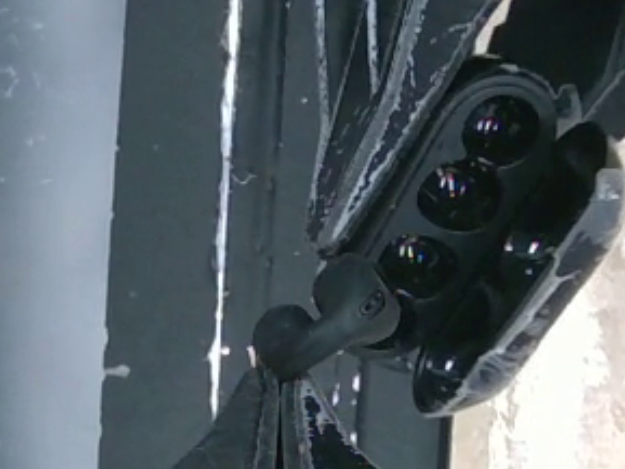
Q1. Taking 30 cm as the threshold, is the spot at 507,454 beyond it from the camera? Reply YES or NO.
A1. YES

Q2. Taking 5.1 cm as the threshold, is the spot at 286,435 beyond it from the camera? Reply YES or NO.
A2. YES

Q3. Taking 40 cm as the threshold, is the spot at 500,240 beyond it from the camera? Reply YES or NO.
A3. NO

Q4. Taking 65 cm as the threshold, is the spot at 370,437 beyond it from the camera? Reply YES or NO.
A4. NO

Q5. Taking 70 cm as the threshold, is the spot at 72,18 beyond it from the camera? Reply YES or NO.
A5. NO

